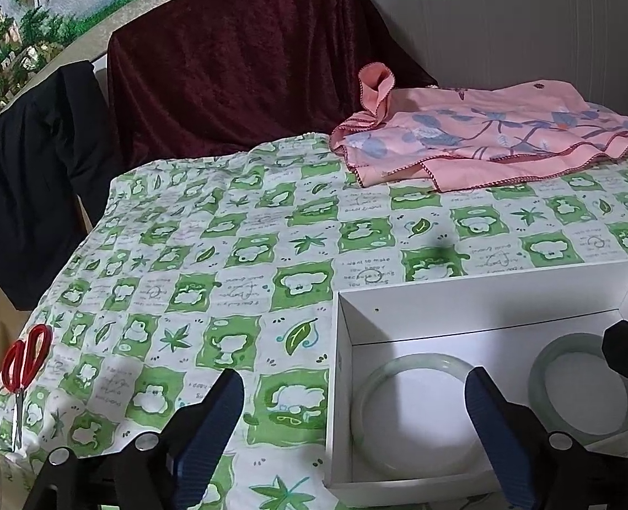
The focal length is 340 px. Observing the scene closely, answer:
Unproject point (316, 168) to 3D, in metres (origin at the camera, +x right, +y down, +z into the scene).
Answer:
(0.001, -0.098, 0.376)

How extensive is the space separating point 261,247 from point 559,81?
70.4cm

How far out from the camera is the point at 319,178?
1.189 feet

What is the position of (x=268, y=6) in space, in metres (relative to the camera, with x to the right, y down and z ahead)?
(-0.077, -0.353, 0.386)

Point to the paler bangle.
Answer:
(409, 362)

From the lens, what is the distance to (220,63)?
0.44 meters

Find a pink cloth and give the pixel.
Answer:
(491,139)

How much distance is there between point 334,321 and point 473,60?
677 millimetres

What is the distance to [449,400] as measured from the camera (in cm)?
14.8

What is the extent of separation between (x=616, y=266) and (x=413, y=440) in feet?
0.48

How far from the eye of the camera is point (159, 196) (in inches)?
18.06

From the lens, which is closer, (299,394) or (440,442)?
(440,442)

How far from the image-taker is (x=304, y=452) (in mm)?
143

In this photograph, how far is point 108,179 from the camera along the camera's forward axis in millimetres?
592

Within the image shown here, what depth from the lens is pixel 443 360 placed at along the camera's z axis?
162mm

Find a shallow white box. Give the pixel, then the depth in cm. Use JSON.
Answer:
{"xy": [491, 305], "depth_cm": 15.8}

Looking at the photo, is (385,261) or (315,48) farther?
(315,48)

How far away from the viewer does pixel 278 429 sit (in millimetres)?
156

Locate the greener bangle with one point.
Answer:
(538, 376)

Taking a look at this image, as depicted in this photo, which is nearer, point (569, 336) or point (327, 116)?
point (569, 336)

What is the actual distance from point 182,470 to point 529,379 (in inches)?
6.25
